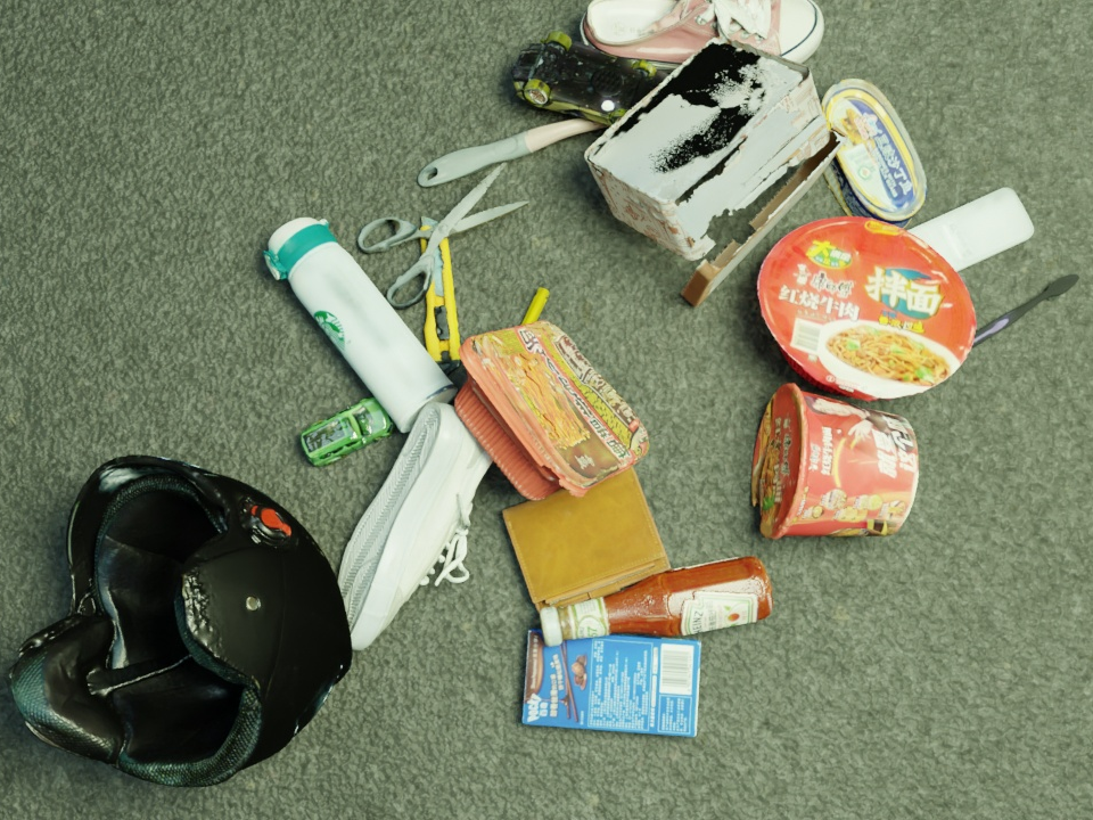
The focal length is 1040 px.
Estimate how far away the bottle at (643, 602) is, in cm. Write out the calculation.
Edges: (542, 630), (771, 585)
Actual span ≈ 20.8 cm
Apparent span = sqrt((771 - 542)^2 + (630 - 585)^2) = 233 px
Distance = focal length * actual span / apparent span = 1040 * 20.8 / 233 = 92.8 cm
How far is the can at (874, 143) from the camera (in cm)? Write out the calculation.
Edges: (832, 85), (904, 226)
Actual span ≈ 15.1 cm
Apparent span = sqrt((904 - 832)^2 + (226 - 85)^2) = 158 px
Distance = focal length * actual span / apparent span = 1040 * 15.1 / 158 = 99.4 cm
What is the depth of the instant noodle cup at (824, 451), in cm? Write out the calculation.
Edges: (752, 460), (918, 460)
Actual span ≈ 14.6 cm
Apparent span = 918 - 752 = 166 px
Distance = focal length * actual span / apparent span = 1040 * 14.6 / 166 = 91.5 cm
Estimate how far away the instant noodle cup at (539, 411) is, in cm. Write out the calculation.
Edges: (474, 335), (598, 483)
Actual span ≈ 17.1 cm
Apparent span = sqrt((598 - 474)^2 + (483 - 335)^2) = 193 px
Distance = focal length * actual span / apparent span = 1040 * 17.1 / 193 = 92.1 cm
